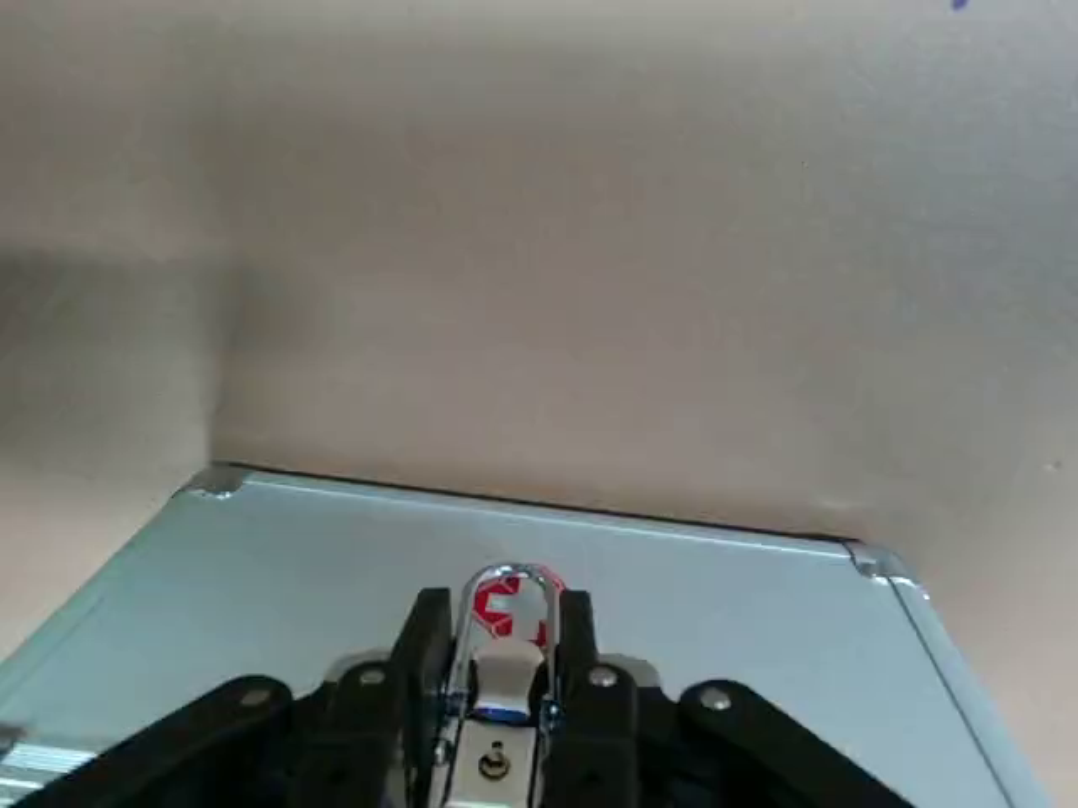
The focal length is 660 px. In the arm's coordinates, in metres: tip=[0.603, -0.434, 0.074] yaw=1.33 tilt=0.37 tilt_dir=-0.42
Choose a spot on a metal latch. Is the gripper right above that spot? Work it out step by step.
Metal latch: at (502, 647)
Spot straight below the gripper: (507, 625)
Offset right in the picture ≈ -0.001 m
Offset up in the picture ≈ -0.003 m
Picture right, in the arm's axes = (cos(yaw), sin(yaw)) = (cos(1.33), sin(1.33)) = (0.238, 0.971)
Picture up, in the arm's axes = (-sin(yaw), cos(yaw)) = (-0.971, 0.238)
Move = offset right × picture right + offset up × picture up = -0.001 × (0.238, 0.971) + (-0.003) × (-0.971, 0.238) = (0.003, -0.002) m
Target = tip + move = (0.603, -0.434) + (0.003, -0.002) = (0.606, -0.436) m
Distance to move = √(0.003² + (-0.002)²) = 0.004 m
Lined up (within 0.02 m)? 0.004 < 0.02, so yes
